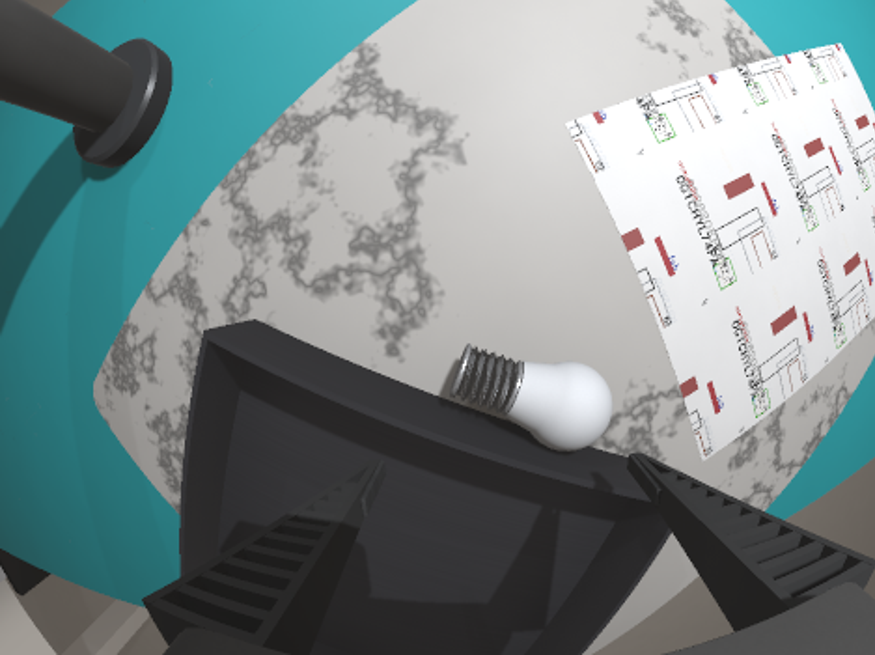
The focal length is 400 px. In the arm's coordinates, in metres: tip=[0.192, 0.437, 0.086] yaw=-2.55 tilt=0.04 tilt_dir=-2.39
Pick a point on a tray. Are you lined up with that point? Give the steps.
Tray: at (435, 508)
Where the gripper would land: (495, 414)
Error right in the picture ≈ -0.033 m
Error up in the picture ≈ -0.054 m
Picture right, in the arm's axes = (cos(yaw), sin(yaw)) = (cos(-2.55), sin(-2.55)) = (-0.830, -0.558)
Picture up, in the arm's axes = (-sin(yaw), cos(yaw)) = (0.558, -0.830)
Move = error right * picture right + error up * picture up = -0.033 * (-0.830, -0.558) + (-0.054) * (0.558, -0.830) = (-0.003, 0.063) m
New position = tip + move = (0.192, 0.437) + (-0.003, 0.063) = (0.189, 0.500) m
Distance to move = sqrt((-0.003)^2 + 0.063^2) = 0.063 m
Lined up (within 0.02 m)? 0.063 >= 0.02, so no
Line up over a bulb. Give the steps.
Bulb: at (538, 396)
Where the gripper would land: (495, 414)
Error right in the picture ≈ 0.015 m
Error up in the picture ≈ 0.020 m
Picture right, in the arm's axes = (cos(yaw), sin(yaw)) = (cos(-2.55), sin(-2.55)) = (-0.830, -0.558)
Picture up, in the arm's axes = (-sin(yaw), cos(yaw)) = (0.558, -0.830)
Move = error right * picture right + error up * picture up = 0.015 * (-0.830, -0.558) + 0.020 * (0.558, -0.830) = (-0.001, -0.025) m
New position = tip + move = (0.192, 0.437) + (-0.001, -0.025) = (0.191, 0.412) m
Distance to move = sqrt((-0.001)^2 + (-0.025)^2) = 0.025 m
Lined up before moving (within 0.02 m)? 0.025 >= 0.02, so no
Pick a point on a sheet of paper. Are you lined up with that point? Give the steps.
Sheet of paper: at (754, 224)
Where the gripper would land: (495, 414)
Error right in the picture ≈ 0.156 m
Error up in the picture ≈ 0.101 m
Picture right, in the arm's axes = (cos(yaw), sin(yaw)) = (cos(-2.55), sin(-2.55)) = (-0.830, -0.558)
Picture up, in the arm's axes = (-sin(yaw), cos(yaw)) = (0.558, -0.830)
Move = error right * picture right + error up * picture up = 0.156 * (-0.830, -0.558) + 0.101 * (0.558, -0.830) = (-0.073, -0.171) m
New position = tip + move = (0.192, 0.437) + (-0.073, -0.171) = (0.119, 0.266) m
Distance to move = sqrt((-0.073)^2 + (-0.171)^2) = 0.186 m
Lined up (within 0.02 m)? 0.186 >= 0.02, so no
